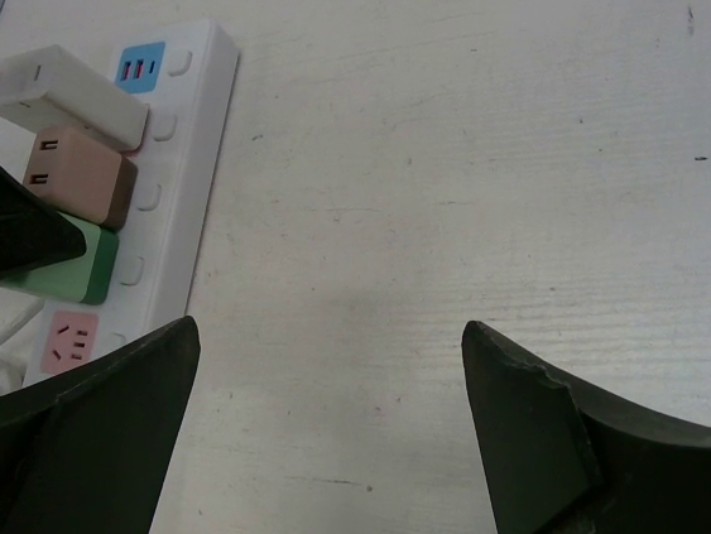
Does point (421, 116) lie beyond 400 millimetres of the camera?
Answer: Nope
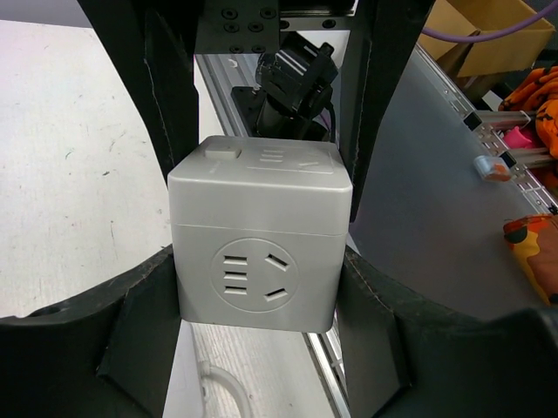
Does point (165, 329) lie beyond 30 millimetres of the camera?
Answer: Yep
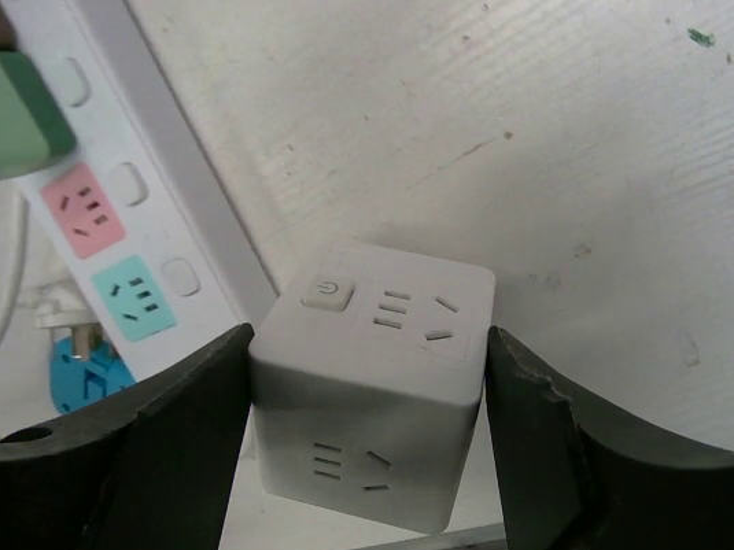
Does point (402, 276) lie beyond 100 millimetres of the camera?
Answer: Yep
